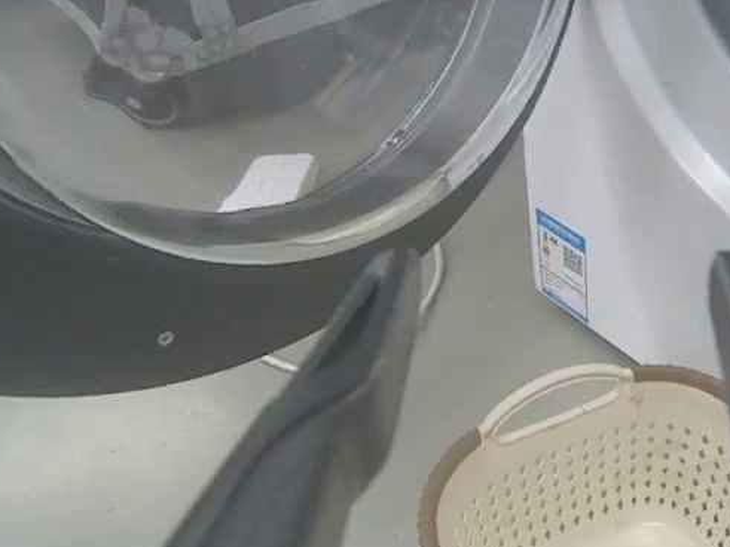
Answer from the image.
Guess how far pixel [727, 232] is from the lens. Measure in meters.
0.469 m
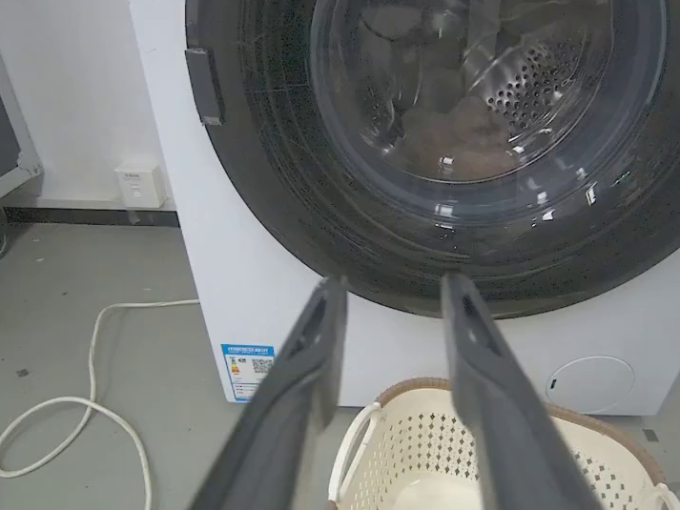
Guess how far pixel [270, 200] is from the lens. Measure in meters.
0.463 m
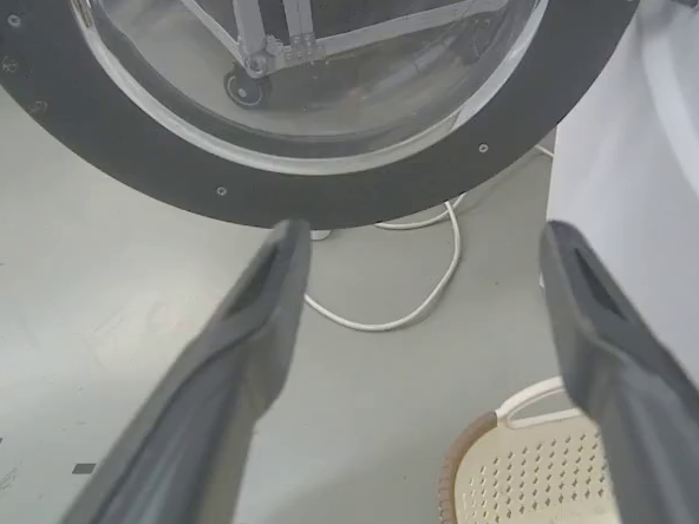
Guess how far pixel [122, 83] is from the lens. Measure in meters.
0.340 m
